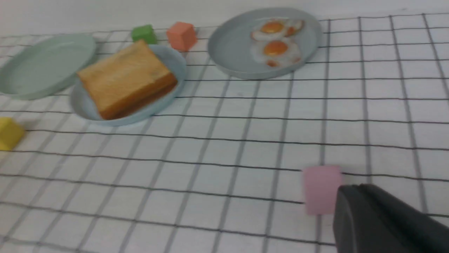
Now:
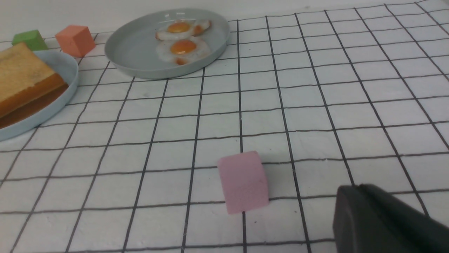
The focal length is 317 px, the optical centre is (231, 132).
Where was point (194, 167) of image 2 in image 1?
[279, 168]
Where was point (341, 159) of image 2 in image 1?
[417, 178]
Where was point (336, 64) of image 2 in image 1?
[427, 78]
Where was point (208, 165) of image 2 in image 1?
[291, 168]
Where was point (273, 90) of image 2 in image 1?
[359, 100]
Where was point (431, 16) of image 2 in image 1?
out of view
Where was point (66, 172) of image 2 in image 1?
[177, 157]
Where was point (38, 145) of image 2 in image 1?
[154, 132]
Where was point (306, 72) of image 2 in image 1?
[394, 84]
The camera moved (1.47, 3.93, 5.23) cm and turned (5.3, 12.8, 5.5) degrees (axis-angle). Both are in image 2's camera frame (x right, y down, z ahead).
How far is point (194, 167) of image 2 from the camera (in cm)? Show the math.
In image 1: (279, 168)
Lens distortion: small
Corrected for the turn = (279, 168) rotated by (-5.3, -12.8, -5.5) degrees = (213, 196)
Disparity in y = 196 - 167 = 29 px
Pixels from centre = 196 - 132 = 64 px
Depth = (focal length * move down - pixels from centre * move ahead) / disparity = (317 * 3.93 - 64 * 5.23) / 29 = (1245.81 - 334.72) / 29 = 911.09 / 29 = 31.4 cm
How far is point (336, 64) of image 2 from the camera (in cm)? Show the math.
In image 1: (427, 78)
Lens distortion: small
Corrected for the turn = (427, 78) rotated by (-5.3, -12.8, -5.5) degrees = (334, 98)
Disparity in y = 98 - 64 = 34 px
Pixels from centre = 98 - 132 = -34 px
Depth = (focal length * move down - pixels from centre * move ahead) / disparity = (317 * 3.93 - (-34) * 5.23) / 34 = (1245.81 - (-177.82)) / 34 = 1423.63 / 34 = 41.9 cm
